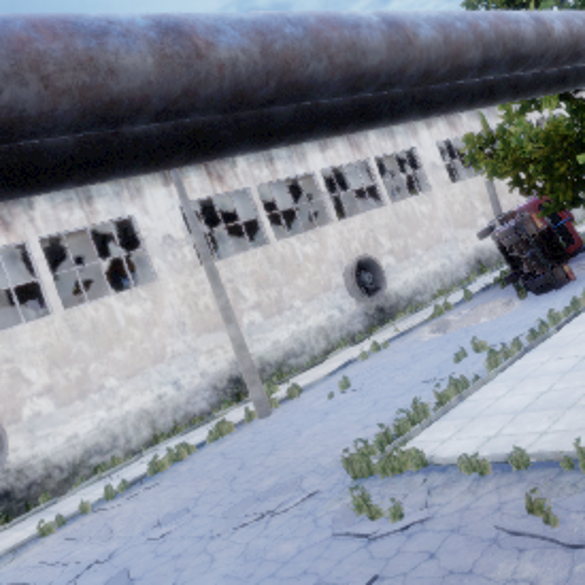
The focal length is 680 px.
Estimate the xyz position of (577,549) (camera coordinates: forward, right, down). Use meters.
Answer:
(7.43, 3.03, 2.70)

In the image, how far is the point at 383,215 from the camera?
33975mm

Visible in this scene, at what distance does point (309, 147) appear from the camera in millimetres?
31722

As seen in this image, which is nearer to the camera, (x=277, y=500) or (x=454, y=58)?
(x=454, y=58)

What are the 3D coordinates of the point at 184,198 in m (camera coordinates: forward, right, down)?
(21.27, -3.40, -3.02)

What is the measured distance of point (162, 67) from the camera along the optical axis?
331 centimetres

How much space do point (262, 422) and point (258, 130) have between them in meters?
16.6

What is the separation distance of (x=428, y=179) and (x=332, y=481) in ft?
88.4

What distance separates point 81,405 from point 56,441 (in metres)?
1.35

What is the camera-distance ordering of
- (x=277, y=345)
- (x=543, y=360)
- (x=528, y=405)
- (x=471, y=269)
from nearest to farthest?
(x=528, y=405)
(x=543, y=360)
(x=277, y=345)
(x=471, y=269)

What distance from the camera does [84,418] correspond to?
22.6m

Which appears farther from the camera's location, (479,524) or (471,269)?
(471,269)

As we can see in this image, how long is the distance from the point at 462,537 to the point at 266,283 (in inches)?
797

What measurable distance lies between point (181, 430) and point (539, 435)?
50.1 ft

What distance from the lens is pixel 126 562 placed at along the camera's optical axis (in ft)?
42.2

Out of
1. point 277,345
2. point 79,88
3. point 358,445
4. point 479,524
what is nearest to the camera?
point 79,88

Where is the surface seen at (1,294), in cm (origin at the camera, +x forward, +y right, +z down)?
(2453, -1038, -3)

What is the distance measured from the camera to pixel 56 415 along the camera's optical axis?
22.0m

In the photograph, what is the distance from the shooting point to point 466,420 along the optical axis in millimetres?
13313

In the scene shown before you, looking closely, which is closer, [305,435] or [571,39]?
[571,39]

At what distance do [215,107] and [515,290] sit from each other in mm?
24911

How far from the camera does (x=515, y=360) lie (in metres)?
16.3

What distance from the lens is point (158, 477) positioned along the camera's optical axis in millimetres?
18902
